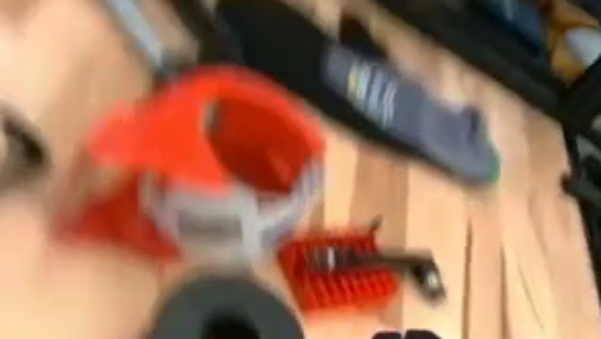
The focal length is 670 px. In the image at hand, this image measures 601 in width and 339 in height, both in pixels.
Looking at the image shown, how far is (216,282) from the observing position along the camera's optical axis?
0.29 meters

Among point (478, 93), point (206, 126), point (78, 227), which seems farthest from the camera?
point (478, 93)

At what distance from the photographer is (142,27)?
0.42m

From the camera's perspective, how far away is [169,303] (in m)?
0.27

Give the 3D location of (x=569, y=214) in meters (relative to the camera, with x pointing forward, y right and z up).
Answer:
(0.572, 0.236, -0.039)

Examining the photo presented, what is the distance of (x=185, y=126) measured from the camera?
30.9 cm

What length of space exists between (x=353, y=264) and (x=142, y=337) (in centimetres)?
12.5

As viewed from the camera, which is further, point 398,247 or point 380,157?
point 380,157

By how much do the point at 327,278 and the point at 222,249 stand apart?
0.06 metres

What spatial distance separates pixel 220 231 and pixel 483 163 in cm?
26.2

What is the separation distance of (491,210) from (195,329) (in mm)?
311

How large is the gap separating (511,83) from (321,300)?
0.41 m

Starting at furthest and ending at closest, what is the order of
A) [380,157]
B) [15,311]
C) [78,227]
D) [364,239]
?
[380,157] → [364,239] → [78,227] → [15,311]

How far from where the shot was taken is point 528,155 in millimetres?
604

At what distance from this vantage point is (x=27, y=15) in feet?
1.29

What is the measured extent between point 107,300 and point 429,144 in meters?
0.28

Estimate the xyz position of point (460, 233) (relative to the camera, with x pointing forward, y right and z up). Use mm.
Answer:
(469, 114, -46)

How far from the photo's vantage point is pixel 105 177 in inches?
13.06

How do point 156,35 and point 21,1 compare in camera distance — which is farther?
point 156,35

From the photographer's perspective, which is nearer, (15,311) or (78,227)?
(15,311)

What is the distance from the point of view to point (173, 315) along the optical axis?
0.882 ft

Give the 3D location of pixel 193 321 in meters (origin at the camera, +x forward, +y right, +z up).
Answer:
(0.270, -0.044, -0.063)

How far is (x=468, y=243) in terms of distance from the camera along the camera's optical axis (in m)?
0.47
